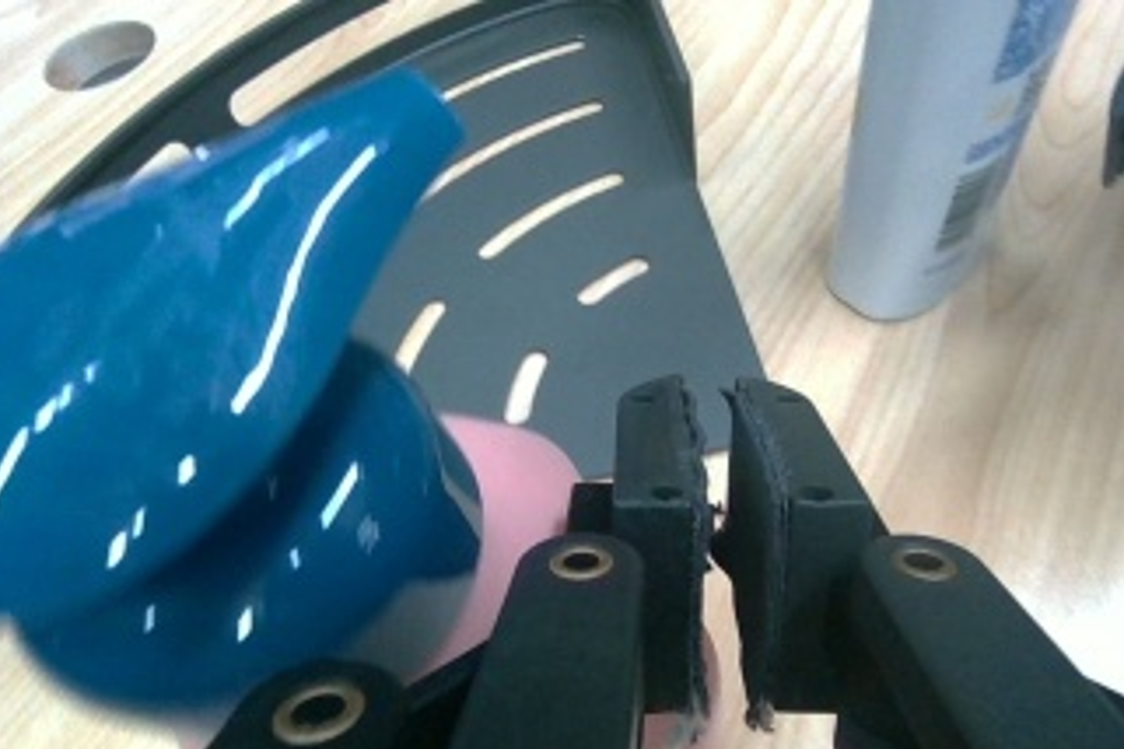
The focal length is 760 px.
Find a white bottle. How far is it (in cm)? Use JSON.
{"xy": [961, 54], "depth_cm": 14.8}
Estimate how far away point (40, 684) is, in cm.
19.2
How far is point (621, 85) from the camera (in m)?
0.286
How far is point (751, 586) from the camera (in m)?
0.088
